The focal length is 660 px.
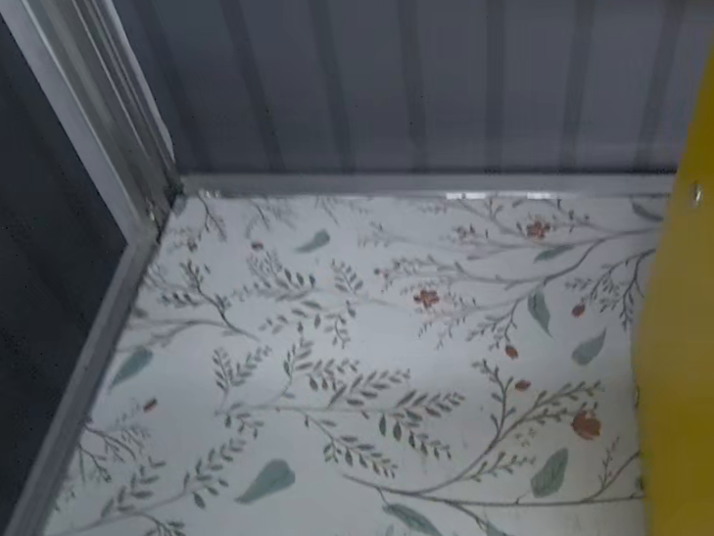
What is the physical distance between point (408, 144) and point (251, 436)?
0.243 m

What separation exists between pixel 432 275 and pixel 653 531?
0.203 m

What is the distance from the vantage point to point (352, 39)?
18.12 inches

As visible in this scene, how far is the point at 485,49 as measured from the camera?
1.458 feet

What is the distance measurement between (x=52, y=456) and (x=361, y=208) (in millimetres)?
240

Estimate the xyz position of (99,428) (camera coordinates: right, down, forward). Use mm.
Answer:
(-140, 87, 389)

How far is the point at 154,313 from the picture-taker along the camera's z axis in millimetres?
442

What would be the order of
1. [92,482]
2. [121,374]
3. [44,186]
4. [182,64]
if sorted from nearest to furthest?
[92,482], [121,374], [44,186], [182,64]

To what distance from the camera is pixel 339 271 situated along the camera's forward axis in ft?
1.444

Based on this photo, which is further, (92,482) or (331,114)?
(331,114)

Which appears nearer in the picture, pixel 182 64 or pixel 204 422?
pixel 204 422

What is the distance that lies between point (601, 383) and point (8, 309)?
1.137 feet

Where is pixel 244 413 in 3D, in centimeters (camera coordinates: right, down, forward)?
(-6.1, 7.8, 38.0)

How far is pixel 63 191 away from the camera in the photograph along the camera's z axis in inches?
18.87

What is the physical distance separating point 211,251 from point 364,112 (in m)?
0.143

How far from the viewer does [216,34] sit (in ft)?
1.573

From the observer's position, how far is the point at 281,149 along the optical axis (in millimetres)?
534

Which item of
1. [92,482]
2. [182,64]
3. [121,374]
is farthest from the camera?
[182,64]

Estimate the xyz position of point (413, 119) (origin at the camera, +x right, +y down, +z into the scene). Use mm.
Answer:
(45, -98, 492)

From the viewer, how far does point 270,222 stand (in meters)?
0.480

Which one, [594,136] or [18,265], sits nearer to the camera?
[18,265]

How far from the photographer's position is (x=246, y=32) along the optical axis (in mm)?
473

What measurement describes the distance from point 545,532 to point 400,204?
0.243 meters
